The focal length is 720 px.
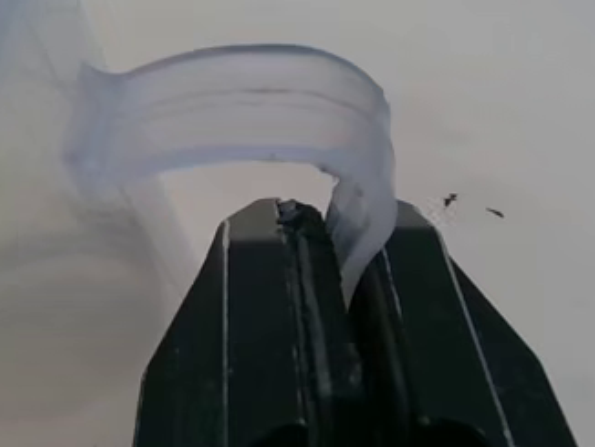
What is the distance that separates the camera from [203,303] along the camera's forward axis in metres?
0.066

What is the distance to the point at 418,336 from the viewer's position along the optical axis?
0.202ft

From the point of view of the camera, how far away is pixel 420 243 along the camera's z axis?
0.235 ft

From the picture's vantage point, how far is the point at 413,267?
0.068 m

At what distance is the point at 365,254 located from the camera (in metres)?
0.069

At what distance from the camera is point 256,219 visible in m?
0.077

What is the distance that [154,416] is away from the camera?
0.060 m
